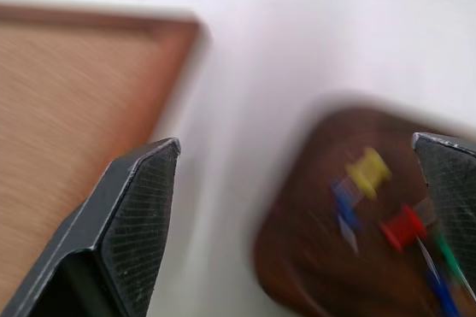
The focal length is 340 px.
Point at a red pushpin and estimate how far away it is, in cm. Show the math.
Pixel: (402, 230)
Opposite edges: (395, 216), (412, 242)
Size in pixels = sqrt((412 - 395)^2 + (242 - 216)^2) = 31 px
Actual size ≈ 1.1 cm
Distance = focal length * actual size / size in pixels = 340 * 1.1 / 31 = 12.1 cm
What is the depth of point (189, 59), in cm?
19.0
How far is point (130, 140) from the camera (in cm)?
15.9
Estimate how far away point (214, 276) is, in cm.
13.1
